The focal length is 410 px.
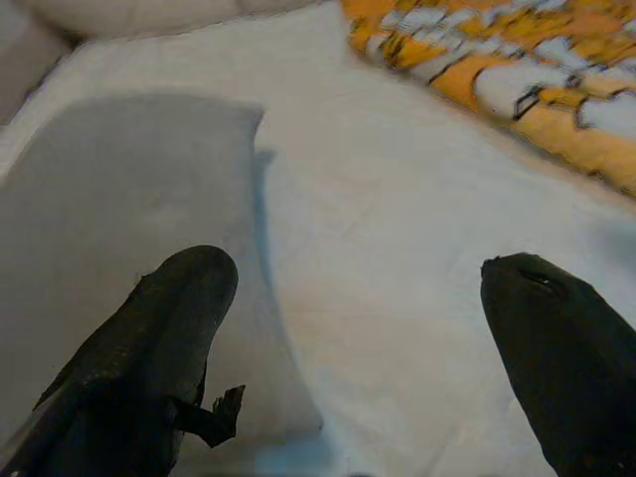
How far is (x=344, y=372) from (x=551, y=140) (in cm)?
37.0

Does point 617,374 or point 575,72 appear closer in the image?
point 617,374

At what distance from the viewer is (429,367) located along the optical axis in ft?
1.079

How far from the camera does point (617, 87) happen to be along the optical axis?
0.519 meters

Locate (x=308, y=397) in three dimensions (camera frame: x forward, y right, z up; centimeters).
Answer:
(25.5, -0.8, -9.7)

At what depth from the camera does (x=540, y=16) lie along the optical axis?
0.782 m

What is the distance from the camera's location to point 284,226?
0.458 meters

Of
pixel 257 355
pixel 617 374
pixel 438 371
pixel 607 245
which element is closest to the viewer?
pixel 617 374

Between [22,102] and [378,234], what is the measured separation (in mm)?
768

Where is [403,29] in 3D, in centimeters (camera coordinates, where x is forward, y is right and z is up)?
(80.9, 16.5, 42.6)

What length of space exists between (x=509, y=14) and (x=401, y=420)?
83.4 cm

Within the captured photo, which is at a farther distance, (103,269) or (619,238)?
(619,238)

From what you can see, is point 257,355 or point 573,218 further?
point 573,218

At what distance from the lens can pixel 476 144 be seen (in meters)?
0.526

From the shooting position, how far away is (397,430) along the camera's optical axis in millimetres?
304

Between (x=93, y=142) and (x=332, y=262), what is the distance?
241mm

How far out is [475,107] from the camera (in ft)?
1.853

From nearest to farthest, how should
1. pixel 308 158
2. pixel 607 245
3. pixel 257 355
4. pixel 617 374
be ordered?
1. pixel 617 374
2. pixel 257 355
3. pixel 607 245
4. pixel 308 158

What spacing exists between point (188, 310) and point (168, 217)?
0.242 meters

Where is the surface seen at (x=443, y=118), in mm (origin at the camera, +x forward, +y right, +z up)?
(580, 174, 176)

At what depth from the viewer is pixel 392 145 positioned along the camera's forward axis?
550mm

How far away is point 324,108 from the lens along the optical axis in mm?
648

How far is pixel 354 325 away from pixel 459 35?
2.137ft
